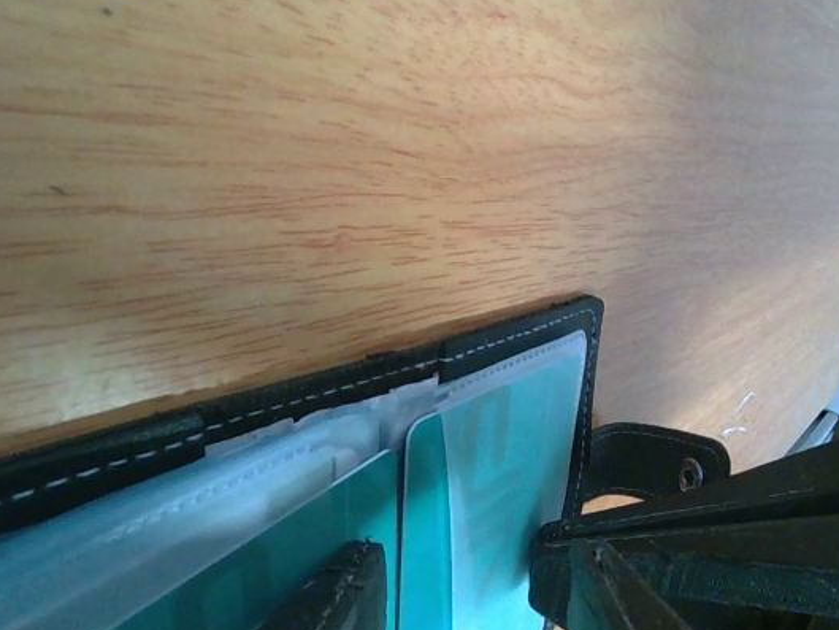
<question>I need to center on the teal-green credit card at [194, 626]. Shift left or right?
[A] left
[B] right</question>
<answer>[A]</answer>
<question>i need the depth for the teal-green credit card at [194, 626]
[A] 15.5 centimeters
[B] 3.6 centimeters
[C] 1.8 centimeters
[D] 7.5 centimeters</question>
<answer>[D]</answer>
